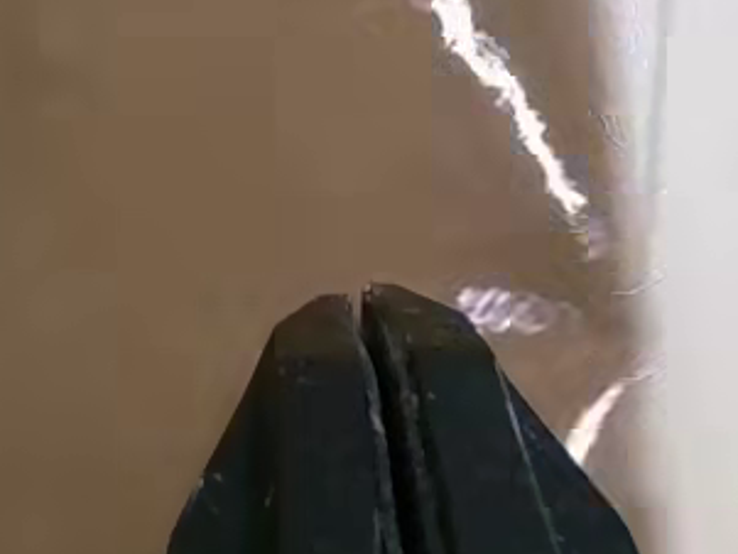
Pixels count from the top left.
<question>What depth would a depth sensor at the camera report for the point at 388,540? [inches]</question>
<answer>Close to 2.5 inches.</answer>
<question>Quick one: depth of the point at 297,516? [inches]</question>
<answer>About 2.5 inches.</answer>
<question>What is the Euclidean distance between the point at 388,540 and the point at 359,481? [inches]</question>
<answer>The distance is about 0.2 inches.</answer>
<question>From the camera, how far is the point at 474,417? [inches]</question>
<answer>Approximately 2.8 inches.</answer>
